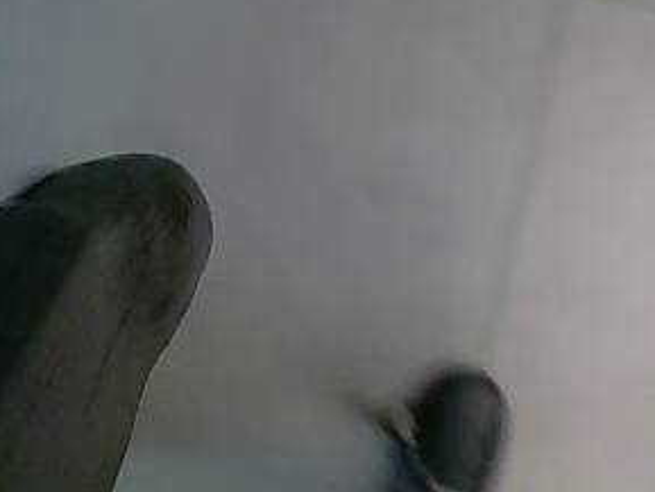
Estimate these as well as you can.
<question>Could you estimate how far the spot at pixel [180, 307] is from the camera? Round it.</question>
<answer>4 in</answer>
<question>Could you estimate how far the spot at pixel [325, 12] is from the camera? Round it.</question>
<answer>26 in</answer>
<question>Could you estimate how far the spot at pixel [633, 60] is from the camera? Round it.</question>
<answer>24 in</answer>
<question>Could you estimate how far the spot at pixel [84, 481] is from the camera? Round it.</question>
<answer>3 in</answer>
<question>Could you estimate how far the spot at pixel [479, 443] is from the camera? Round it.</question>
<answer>24 in</answer>
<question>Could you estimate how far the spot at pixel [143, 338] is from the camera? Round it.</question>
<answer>4 in</answer>
